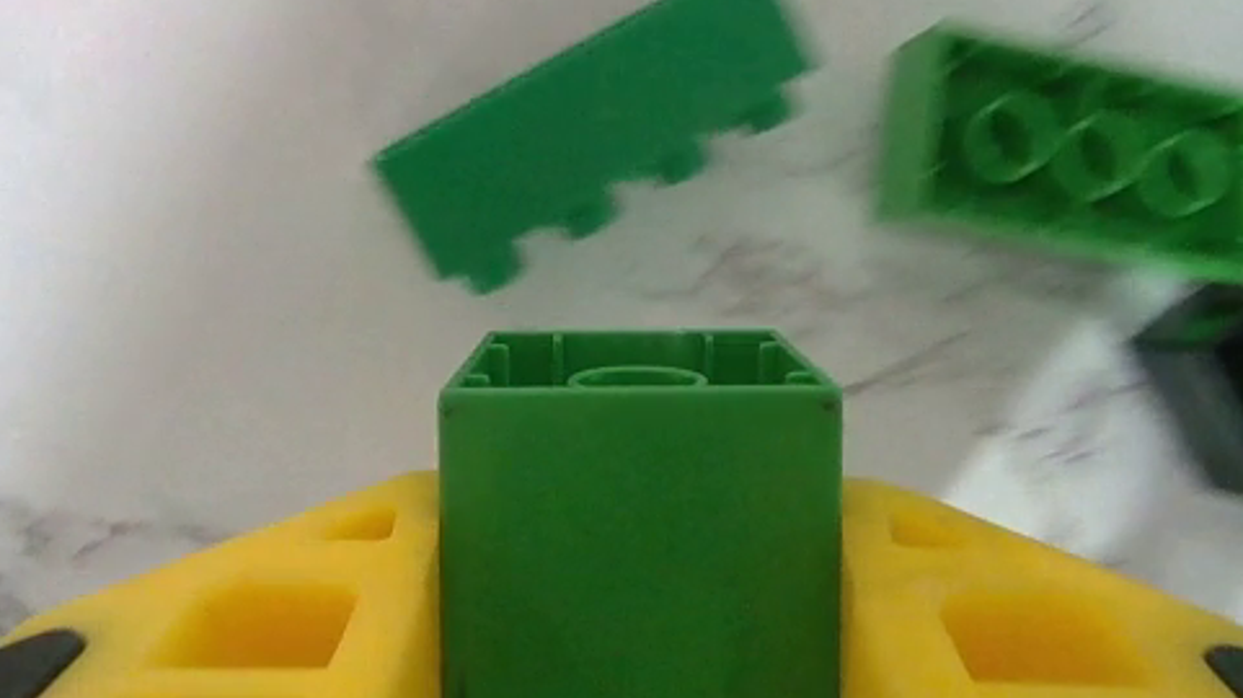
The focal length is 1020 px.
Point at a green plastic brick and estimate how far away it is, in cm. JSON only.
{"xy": [1011, 143], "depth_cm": 16.7}
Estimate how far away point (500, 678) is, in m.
0.079
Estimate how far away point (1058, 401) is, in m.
0.184
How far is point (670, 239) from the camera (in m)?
0.174
